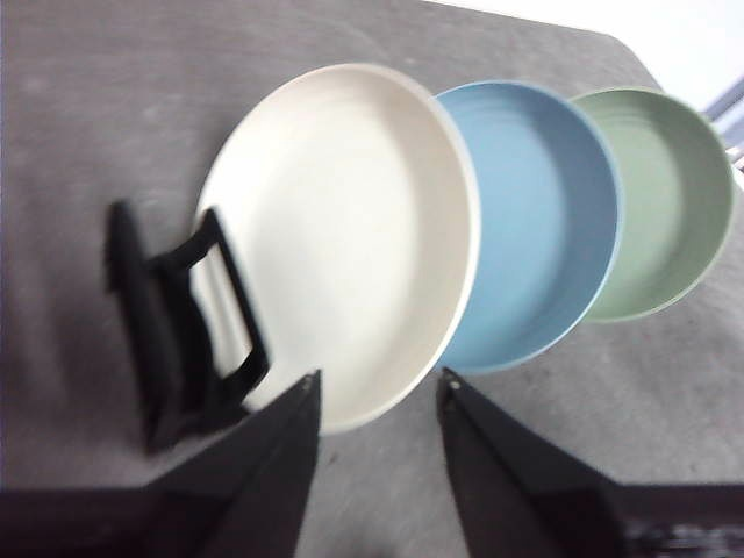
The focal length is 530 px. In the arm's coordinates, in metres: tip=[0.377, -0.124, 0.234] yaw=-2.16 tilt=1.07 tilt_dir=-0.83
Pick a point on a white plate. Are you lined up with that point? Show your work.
White plate: at (343, 233)
Where the gripper would land if it went straight down: (225, 555)
Offset right in the picture ≈ 0.024 m
Offset up in the picture ≈ 0.159 m
Picture right, in the arm's axes = (cos(yaw), sin(yaw)) = (cos(-2.16), sin(-2.16)) = (-0.556, -0.831)
Picture up, in the arm's axes = (-sin(yaw), cos(yaw)) = (0.831, -0.556)
Move = offset right × picture right + offset up × picture up = 0.024 × (-0.556, -0.831) + 0.159 × (0.831, -0.556) = (0.119, -0.108) m
Goal = tip + move = (0.377, -0.124) + (0.119, -0.108) = (0.496, -0.232) m
Distance to move = √(0.119² + (-0.108)²) = 0.161 m
Lined up (within 0.02 m)? 0.161 ≥ 0.02, so no
